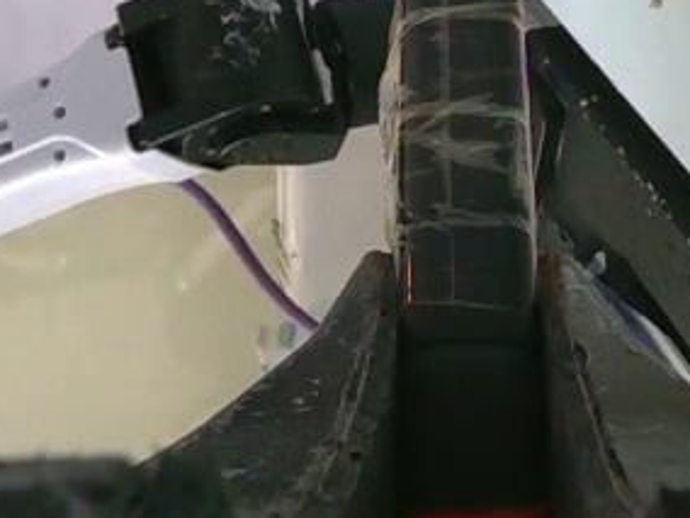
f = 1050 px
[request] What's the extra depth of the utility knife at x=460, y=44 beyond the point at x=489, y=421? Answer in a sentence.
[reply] Depth difference is 2.2 cm.
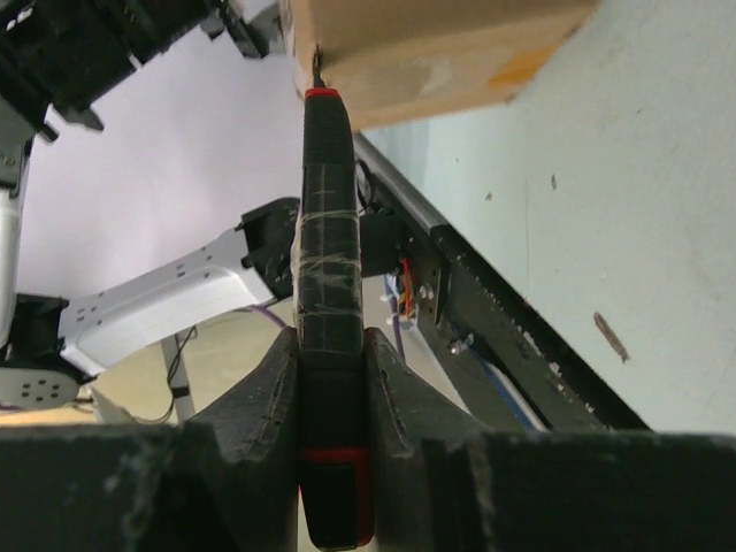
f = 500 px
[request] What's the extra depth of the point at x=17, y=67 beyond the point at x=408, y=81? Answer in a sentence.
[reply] Depth difference is 4.3 cm.
